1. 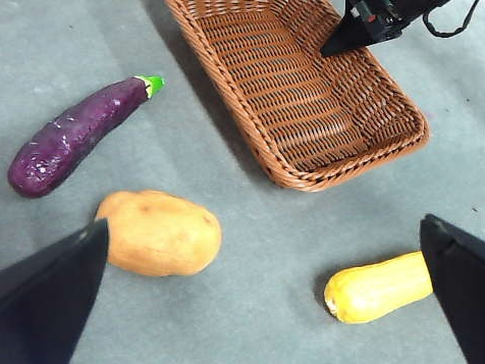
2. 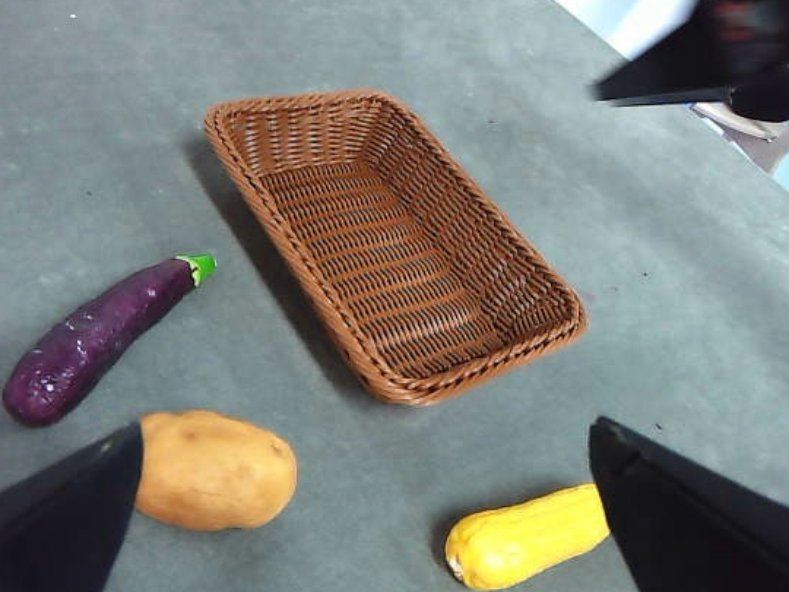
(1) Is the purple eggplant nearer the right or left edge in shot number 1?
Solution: left
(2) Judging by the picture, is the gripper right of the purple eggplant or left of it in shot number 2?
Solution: right
